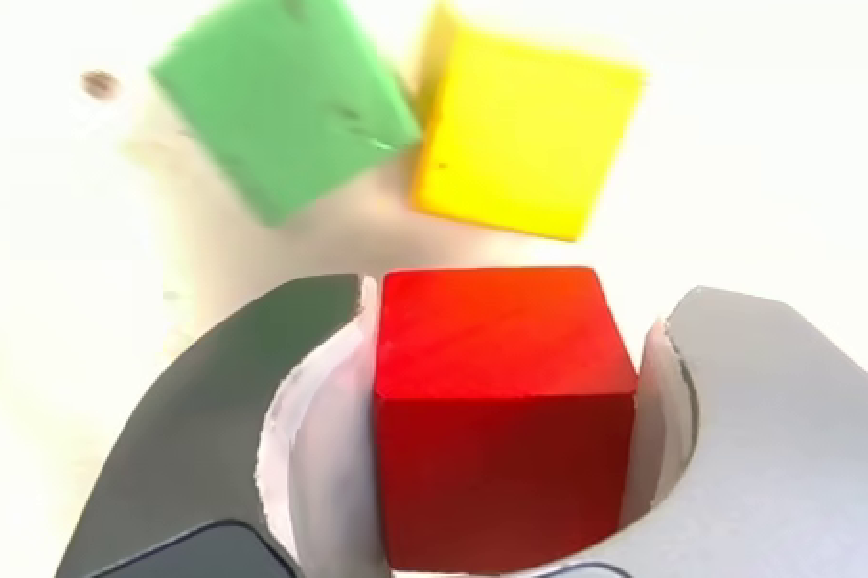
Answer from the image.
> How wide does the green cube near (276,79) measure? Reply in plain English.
That'd be about 3.9 cm.
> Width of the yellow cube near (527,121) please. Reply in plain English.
About 4.1 cm across.
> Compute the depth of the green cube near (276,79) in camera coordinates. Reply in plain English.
The depth is 14.8 cm.
